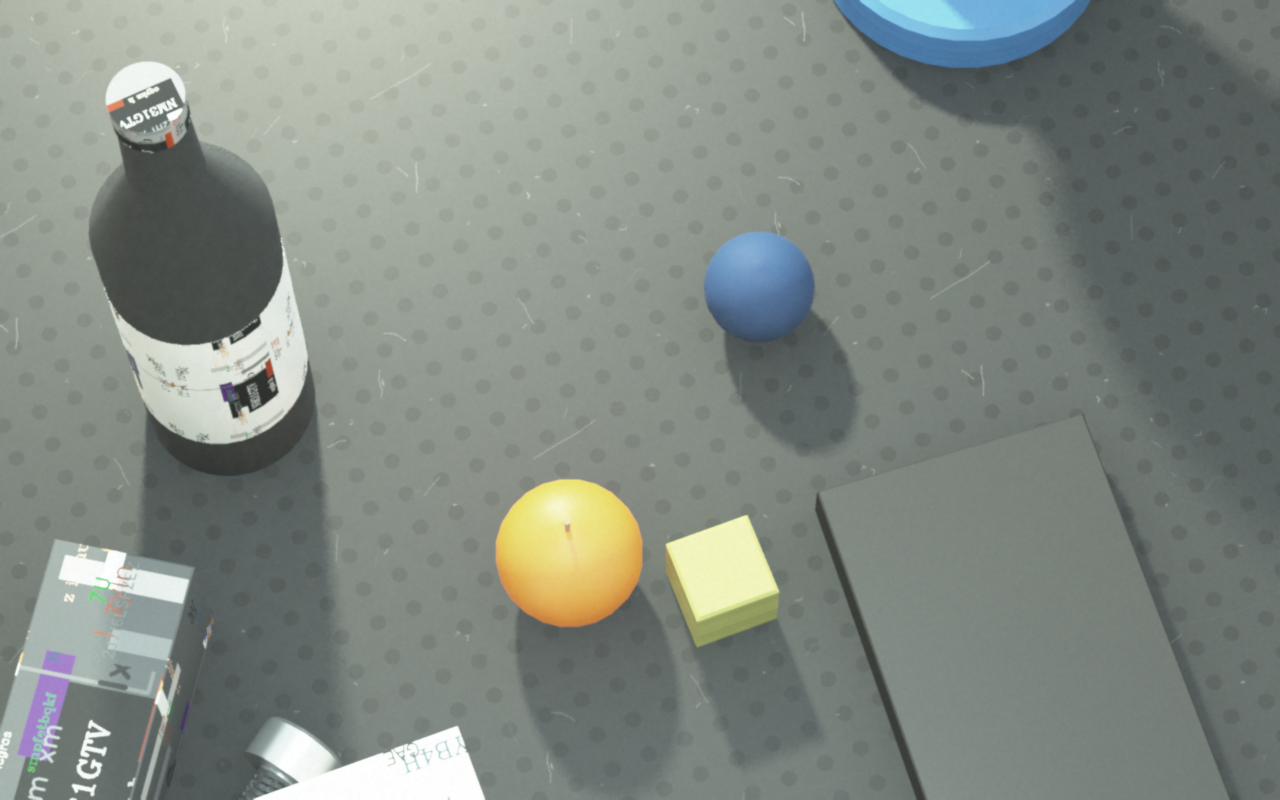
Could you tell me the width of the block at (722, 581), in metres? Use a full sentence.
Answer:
The breadth of the block at (722, 581) is about 0.04 m.
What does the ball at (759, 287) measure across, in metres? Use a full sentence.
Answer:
Measured across, the ball at (759, 287) comes to 0.05 m.
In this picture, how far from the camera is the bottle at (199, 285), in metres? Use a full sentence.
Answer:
The distance between the lens and the bottle at (199, 285) is 1.50 m.
